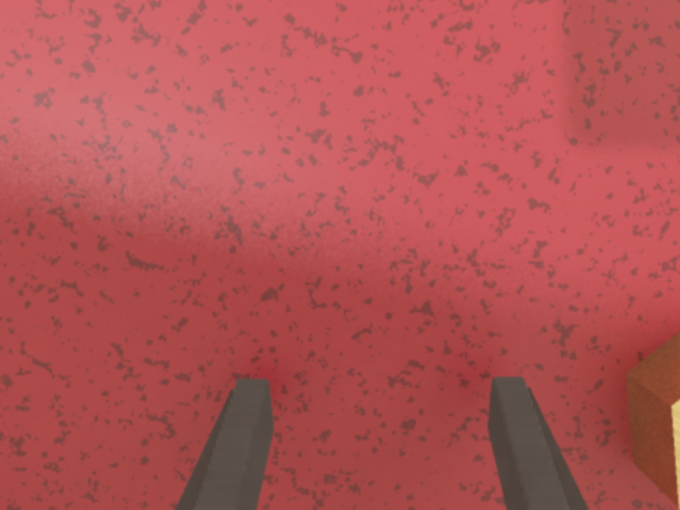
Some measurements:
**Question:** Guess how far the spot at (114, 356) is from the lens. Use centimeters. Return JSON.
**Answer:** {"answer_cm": 11.4}

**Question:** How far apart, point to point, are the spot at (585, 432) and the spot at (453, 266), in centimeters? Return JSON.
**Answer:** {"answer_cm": 4.2}

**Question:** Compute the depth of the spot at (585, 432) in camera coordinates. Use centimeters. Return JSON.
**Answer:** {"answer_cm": 11.6}

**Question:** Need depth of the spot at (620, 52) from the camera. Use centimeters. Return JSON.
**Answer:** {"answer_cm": 10.7}

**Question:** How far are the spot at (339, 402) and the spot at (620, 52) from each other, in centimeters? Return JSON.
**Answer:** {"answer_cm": 7.9}

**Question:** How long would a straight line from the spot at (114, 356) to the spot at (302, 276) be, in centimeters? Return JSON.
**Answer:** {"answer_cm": 3.6}

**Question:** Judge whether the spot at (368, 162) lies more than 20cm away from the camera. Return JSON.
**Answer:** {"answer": false}

